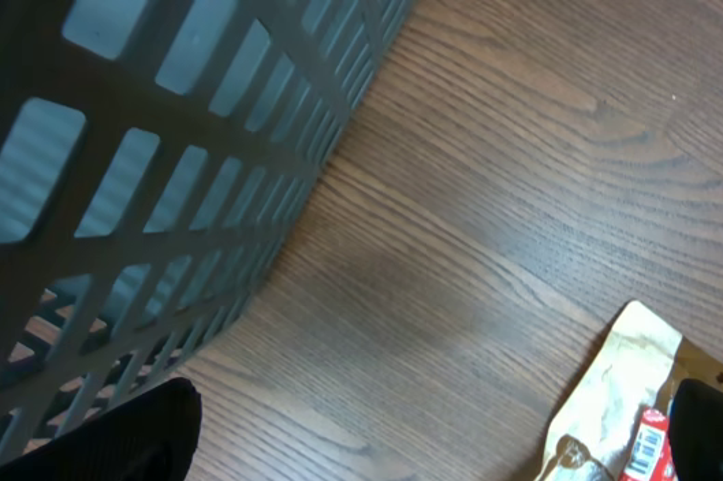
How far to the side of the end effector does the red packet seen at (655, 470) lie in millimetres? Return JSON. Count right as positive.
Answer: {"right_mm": 144}
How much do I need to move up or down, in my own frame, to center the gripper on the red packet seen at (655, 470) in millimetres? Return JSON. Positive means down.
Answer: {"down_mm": 177}
